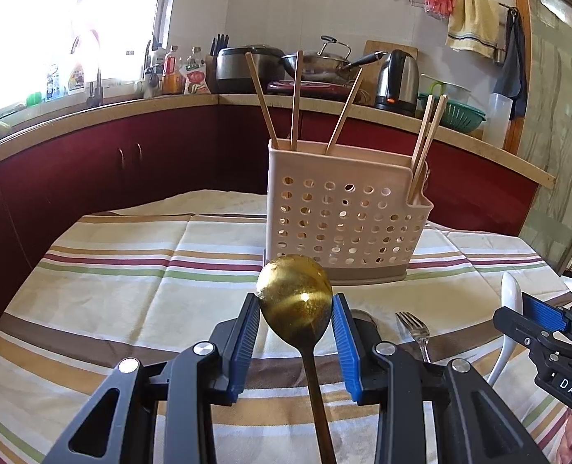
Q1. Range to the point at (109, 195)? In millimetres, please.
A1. Approximately 588 mm.

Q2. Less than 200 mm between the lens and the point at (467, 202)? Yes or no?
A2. No.

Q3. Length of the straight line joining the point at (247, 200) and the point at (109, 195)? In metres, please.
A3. Approximately 0.436 m.

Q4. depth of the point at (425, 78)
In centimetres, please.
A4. Approximately 76.1 cm.

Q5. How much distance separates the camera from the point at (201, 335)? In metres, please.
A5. Approximately 0.208 m.

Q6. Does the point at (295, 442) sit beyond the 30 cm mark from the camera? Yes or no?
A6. No.

